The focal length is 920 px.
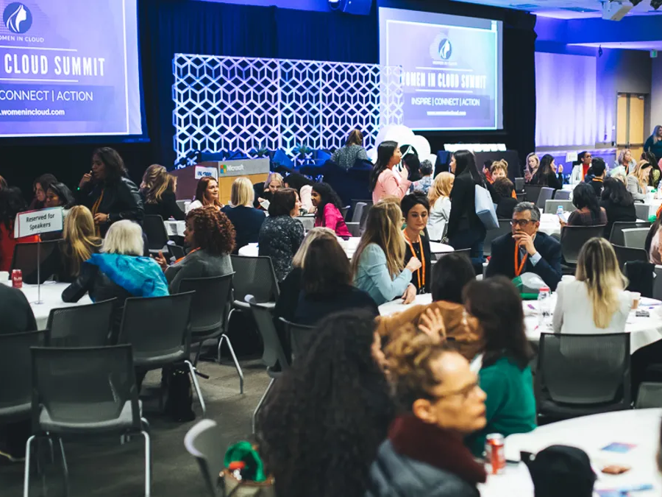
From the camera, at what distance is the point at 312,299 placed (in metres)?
4.41

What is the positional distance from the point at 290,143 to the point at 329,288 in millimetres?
10226

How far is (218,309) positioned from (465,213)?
2.92m

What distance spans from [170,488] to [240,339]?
2751 millimetres

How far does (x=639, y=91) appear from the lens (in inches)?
1030

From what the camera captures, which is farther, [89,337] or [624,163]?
[624,163]

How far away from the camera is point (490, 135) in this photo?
19681 mm

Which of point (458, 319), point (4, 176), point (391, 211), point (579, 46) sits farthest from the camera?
point (579, 46)

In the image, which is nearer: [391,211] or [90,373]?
[90,373]

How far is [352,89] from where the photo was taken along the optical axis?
1539 centimetres

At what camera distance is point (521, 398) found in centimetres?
316

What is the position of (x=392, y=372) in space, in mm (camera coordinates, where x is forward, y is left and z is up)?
(2297, -152, -307)

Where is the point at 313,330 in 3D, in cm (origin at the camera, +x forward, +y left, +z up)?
(238, 4, -21)

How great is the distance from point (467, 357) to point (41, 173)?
914 centimetres

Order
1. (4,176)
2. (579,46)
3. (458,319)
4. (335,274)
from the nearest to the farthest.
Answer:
(458,319)
(335,274)
(4,176)
(579,46)

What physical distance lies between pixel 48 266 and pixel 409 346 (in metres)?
4.59

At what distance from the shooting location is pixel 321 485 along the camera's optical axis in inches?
87.4

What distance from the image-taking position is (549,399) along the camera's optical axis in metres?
4.43

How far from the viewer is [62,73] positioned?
11.3 meters

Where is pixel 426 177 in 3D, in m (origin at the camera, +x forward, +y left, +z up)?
(11.76, -1.21, 0.91)

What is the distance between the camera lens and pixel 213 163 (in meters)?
11.7

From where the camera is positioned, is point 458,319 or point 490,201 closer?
point 458,319

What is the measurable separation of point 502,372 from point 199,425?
102 cm
